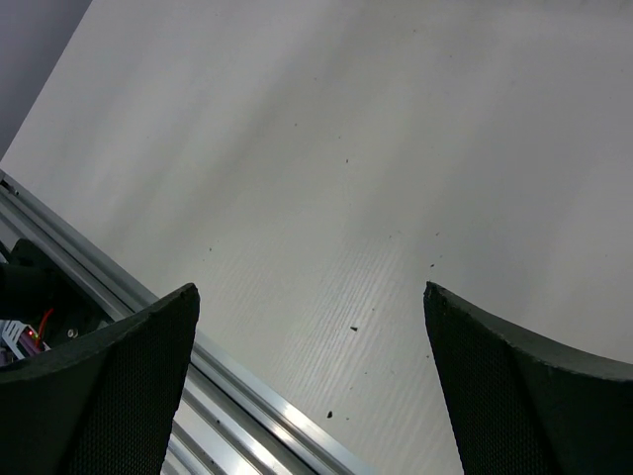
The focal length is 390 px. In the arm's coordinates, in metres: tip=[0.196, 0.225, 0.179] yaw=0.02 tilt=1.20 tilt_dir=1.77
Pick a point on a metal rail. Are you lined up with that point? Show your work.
Metal rail: at (235, 426)
Where the gripper would land if lowered vertically: (400, 323)
Offset right in the image ~ -0.148 m
Offset up in the image ~ -0.081 m
Image right, in the arm's axes = (cos(yaw), sin(yaw)) = (cos(0.02), sin(0.02)) = (1.000, 0.020)
Image up, in the arm's axes = (-sin(yaw), cos(yaw)) = (-0.020, 1.000)
Move = offset right * image right + offset up * image up = -0.148 * (1.000, 0.020) + (-0.081) * (-0.020, 1.000) = (-0.146, -0.084) m
Goal = tip + move = (0.196, 0.225) + (-0.146, -0.084) = (0.050, 0.141) m
Length of the move = sqrt((-0.146)**2 + (-0.084)**2) = 0.168 m
Lined up (within 0.02 m)? 0.168 >= 0.02, so no
